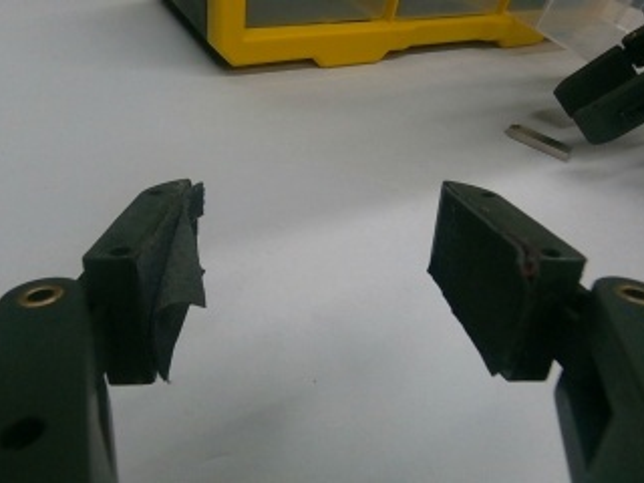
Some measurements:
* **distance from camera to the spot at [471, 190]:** 0.11 metres.
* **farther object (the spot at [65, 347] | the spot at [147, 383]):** The spot at [147, 383].
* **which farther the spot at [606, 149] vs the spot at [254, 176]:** The spot at [606, 149].
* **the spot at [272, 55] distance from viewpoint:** 0.28 metres.
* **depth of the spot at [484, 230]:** 0.09 metres.
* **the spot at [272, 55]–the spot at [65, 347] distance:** 0.25 metres.
